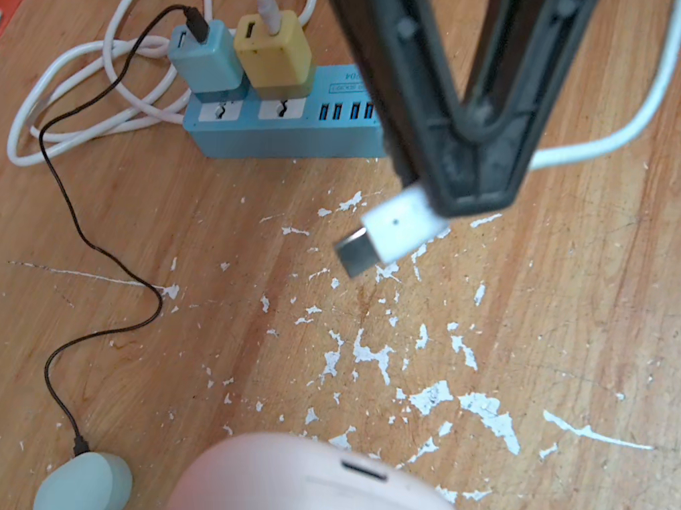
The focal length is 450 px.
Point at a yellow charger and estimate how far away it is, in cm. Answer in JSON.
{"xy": [277, 63], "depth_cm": 28.7}
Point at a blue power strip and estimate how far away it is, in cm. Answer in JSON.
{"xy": [326, 125], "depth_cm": 30.0}
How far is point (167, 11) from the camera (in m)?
0.414
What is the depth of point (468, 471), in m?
0.241
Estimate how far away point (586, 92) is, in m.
0.287
